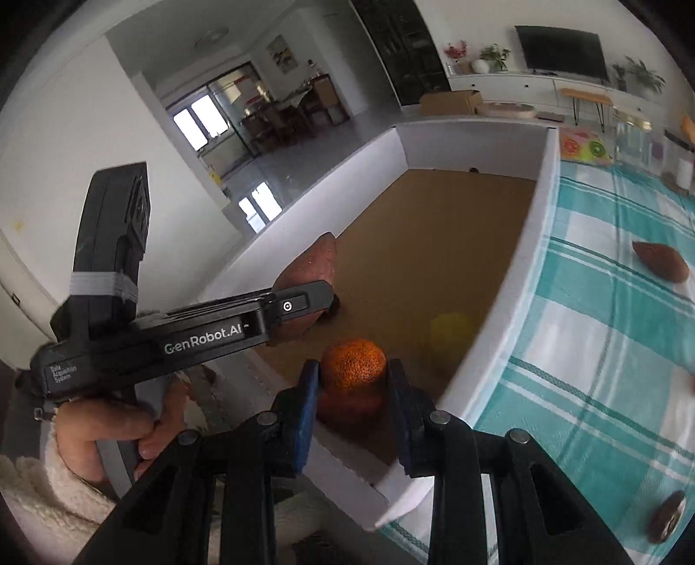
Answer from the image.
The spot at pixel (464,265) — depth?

Roughly 11.2in.

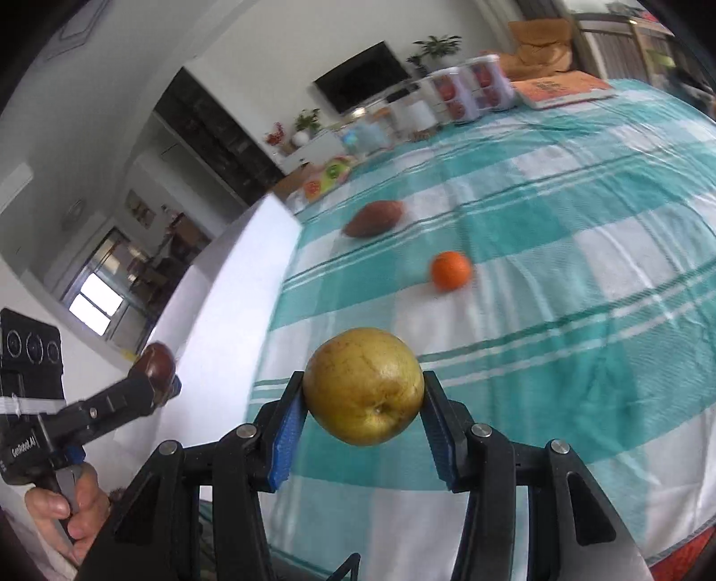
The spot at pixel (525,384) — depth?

Roughly 5.7in.

